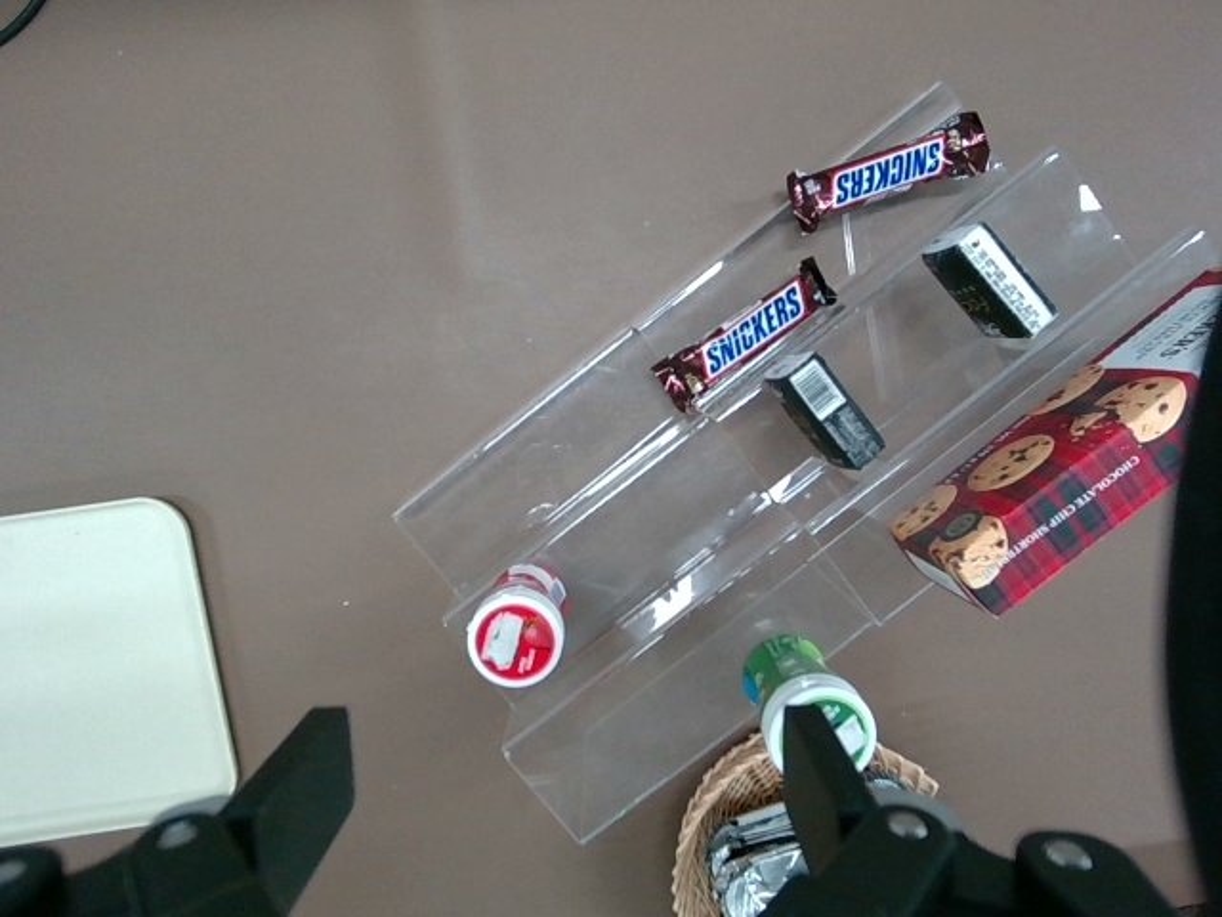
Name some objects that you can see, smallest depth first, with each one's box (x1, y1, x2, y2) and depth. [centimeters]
red cookie box: [890, 271, 1222, 615]; 37.4 cm
white green-lidded container: [743, 634, 876, 772]; 40.3 cm
chocolate candy bar: [922, 224, 1058, 338]; 42.5 cm
white red-lidded container: [468, 564, 567, 688]; 42.9 cm
chocolate candy bar: [766, 353, 884, 470]; 43.4 cm
chocolate candy bar: [651, 258, 836, 413]; 49.9 cm
chocolate candy bar: [787, 113, 989, 233]; 51.3 cm
chocolate candy bar: [714, 841, 808, 917]; 54.2 cm
chocolate candy bar: [706, 802, 794, 879]; 56.7 cm
clear acrylic display rack: [395, 151, 1218, 842]; 59.0 cm
wicker basket: [672, 732, 938, 917]; 60.2 cm

